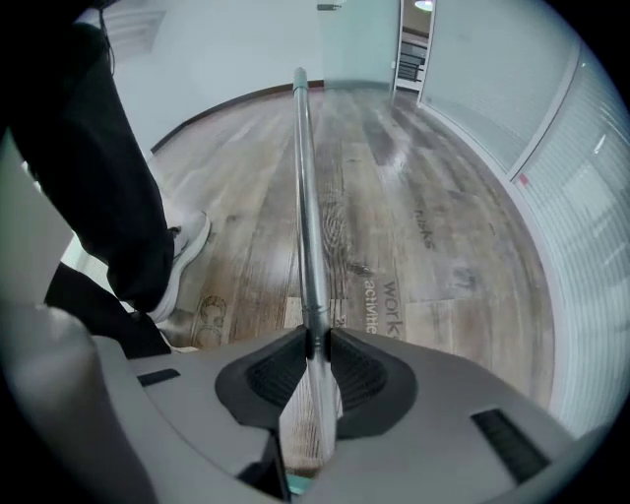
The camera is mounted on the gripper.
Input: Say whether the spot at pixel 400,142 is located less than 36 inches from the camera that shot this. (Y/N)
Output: Y.
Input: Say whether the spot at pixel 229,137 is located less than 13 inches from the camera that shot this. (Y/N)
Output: N.
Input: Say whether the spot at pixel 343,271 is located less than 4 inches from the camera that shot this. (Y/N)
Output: N.
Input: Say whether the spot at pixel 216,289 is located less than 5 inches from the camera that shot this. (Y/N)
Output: N.
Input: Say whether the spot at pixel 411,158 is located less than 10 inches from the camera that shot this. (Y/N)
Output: N.
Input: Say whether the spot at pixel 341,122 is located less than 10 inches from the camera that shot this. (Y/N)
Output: N.
